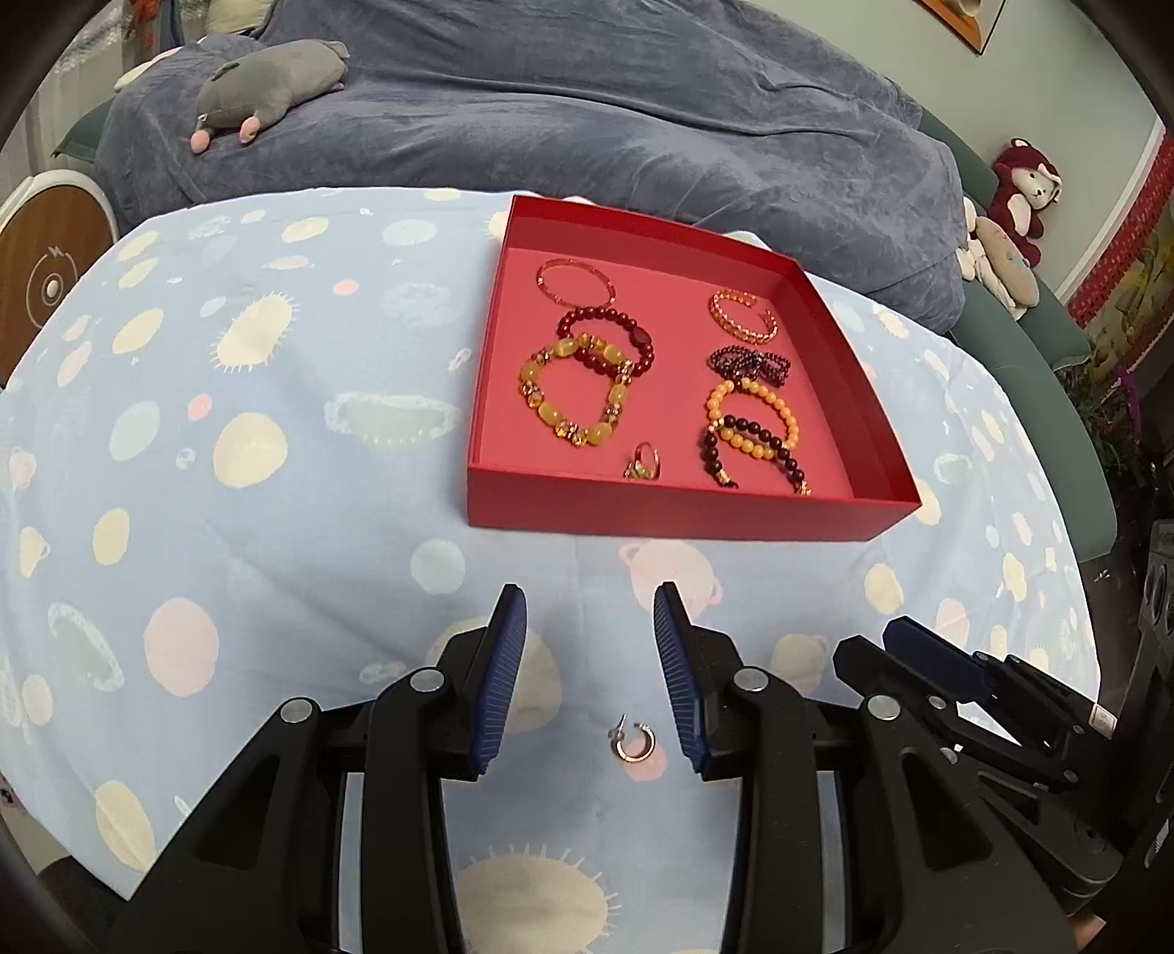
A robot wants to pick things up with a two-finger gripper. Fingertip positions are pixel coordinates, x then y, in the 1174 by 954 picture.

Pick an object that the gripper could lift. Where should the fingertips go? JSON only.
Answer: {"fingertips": [[750, 484], [770, 569]]}

